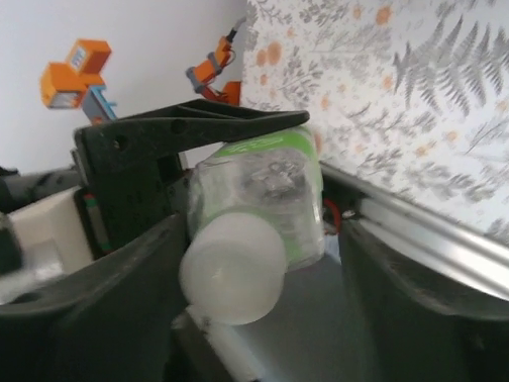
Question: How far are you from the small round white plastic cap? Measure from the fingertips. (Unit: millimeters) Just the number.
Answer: 33

